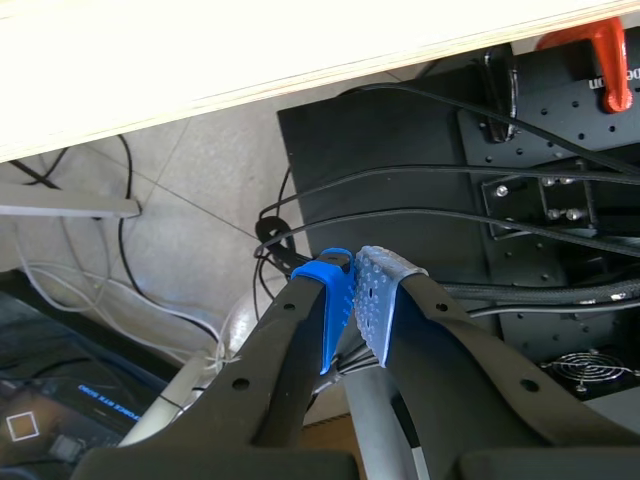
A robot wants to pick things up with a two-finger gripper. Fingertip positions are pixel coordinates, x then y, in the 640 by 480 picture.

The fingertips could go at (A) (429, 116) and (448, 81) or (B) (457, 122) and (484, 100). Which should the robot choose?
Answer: A

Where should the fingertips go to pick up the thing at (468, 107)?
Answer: [[423, 124], [455, 73]]

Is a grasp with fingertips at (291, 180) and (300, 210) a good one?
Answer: No

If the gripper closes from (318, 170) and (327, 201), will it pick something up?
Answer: Yes

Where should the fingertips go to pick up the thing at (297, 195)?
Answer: [[320, 169], [330, 199]]

